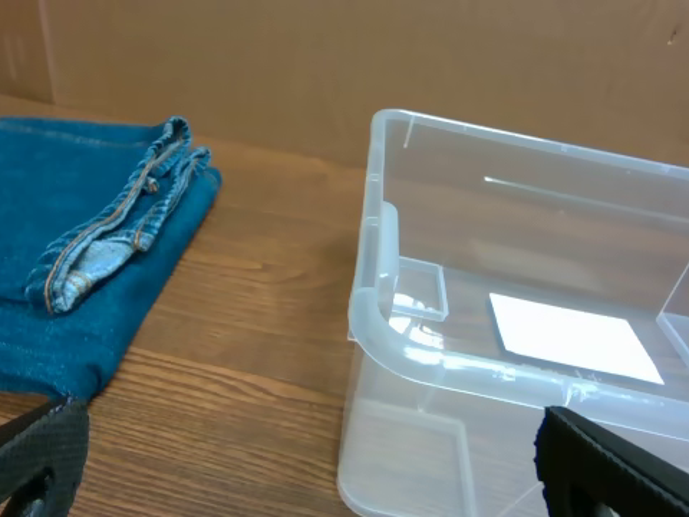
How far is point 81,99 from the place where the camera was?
0.61 metres

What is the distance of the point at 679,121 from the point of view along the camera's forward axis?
0.57m

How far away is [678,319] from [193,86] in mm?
590

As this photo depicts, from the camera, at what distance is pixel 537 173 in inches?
15.27

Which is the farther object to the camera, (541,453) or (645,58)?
(645,58)

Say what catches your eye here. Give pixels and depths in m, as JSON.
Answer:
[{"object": "container", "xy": [406, 453], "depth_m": 0.203}]

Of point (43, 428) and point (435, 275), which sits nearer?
point (43, 428)

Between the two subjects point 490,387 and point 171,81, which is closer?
point 490,387

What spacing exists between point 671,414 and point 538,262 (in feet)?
0.97

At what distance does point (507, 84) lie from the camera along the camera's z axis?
56.0 centimetres

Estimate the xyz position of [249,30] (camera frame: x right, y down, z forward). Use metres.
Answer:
(-0.114, -0.270, 0.545)

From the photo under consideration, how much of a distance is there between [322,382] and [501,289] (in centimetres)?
20.7

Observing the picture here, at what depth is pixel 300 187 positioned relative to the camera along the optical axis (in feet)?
1.77

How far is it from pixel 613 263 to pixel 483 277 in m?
0.11

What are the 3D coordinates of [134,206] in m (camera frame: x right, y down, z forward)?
(-0.161, -0.040, 0.346)

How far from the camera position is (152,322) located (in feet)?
1.06

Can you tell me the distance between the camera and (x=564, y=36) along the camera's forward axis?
531 mm

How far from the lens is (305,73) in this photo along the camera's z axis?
0.57 meters
